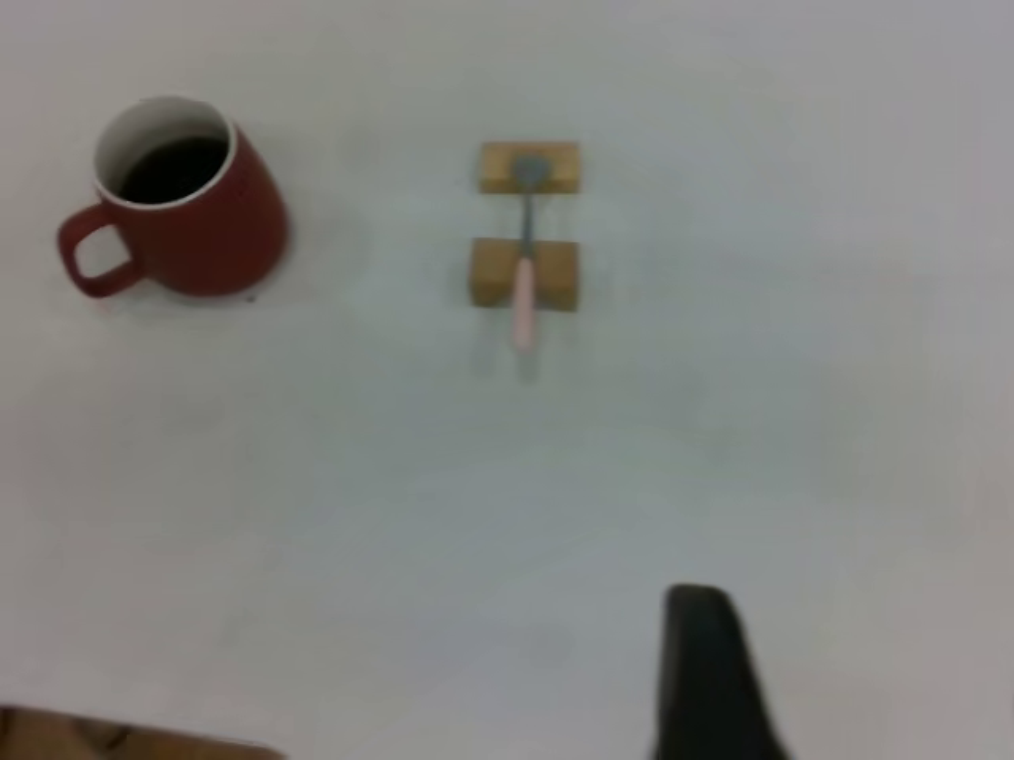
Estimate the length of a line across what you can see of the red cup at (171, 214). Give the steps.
Physical span: about 10.7 cm
Opposite edges: (170, 97), (173, 290)
Span in the image = sqrt((173 - 170)^2 + (290 - 97)^2) = 193 px
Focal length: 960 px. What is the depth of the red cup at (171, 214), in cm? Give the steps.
Distance from the camera = focal length * physical span / span in the image = 960 * 10.7 / 193 = 53.2 cm
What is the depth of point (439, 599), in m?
0.480
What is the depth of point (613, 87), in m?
0.617
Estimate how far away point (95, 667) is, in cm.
47.6
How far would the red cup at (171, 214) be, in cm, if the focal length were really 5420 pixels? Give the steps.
Distance from the camera = focal length * physical span / span in the image = 5420 * 10.7 / 193 = 300.5 cm
